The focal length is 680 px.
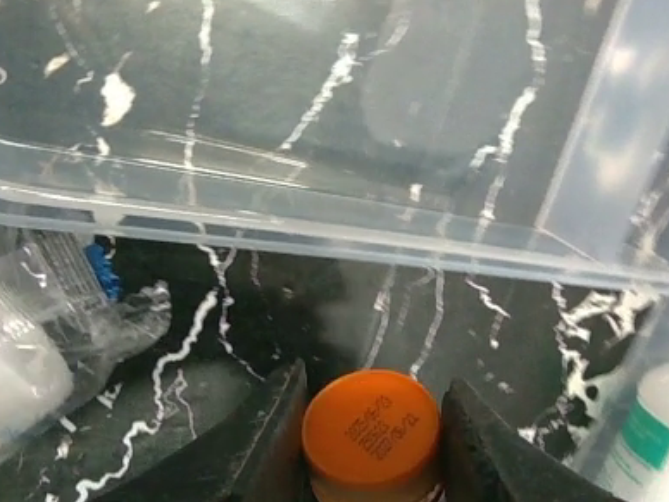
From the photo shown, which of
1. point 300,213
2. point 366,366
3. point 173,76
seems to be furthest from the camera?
point 366,366

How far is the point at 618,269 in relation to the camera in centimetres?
17.4

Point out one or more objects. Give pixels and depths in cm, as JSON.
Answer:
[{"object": "orange-capped amber bottle", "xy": [369, 440], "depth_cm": 13.0}]

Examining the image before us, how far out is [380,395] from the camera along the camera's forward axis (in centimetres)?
13.5

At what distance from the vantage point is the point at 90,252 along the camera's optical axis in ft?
0.413

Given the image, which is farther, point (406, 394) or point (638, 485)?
point (638, 485)

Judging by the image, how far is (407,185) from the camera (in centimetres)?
16.0

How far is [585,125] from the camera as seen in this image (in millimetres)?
175

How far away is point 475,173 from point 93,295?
93mm

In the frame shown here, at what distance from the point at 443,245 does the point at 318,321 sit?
0.036 m

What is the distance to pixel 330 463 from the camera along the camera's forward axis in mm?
127

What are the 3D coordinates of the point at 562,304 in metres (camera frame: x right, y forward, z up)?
(0.069, 0.200, -0.016)

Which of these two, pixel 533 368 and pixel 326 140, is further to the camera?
pixel 533 368

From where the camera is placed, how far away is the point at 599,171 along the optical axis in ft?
0.603

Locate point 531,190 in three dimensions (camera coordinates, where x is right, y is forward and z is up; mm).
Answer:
(52, 176, 16)

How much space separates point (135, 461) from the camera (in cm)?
15.8

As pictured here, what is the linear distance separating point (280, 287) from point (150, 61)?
5.6 centimetres

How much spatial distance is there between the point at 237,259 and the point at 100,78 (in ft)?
0.149
